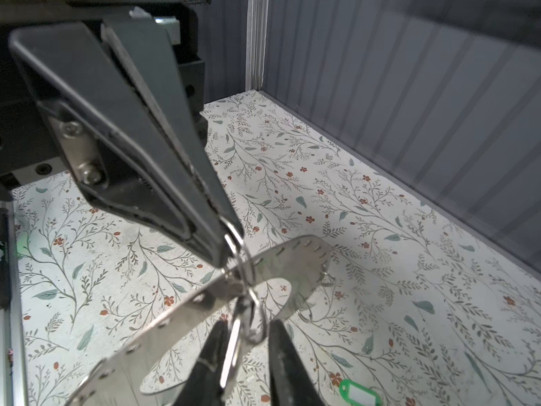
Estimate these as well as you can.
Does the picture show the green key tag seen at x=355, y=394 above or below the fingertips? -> In the picture, the green key tag seen at x=355, y=394 is below the fingertips.
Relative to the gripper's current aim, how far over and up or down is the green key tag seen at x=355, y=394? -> 5.3 inches right and 9.6 inches down to line up with the green key tag seen at x=355, y=394.
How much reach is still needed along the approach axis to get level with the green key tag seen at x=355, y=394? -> Around 3.7 inches to go.
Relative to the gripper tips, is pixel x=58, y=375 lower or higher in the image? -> In the image, pixel x=58, y=375 appears lower than the gripper tips.
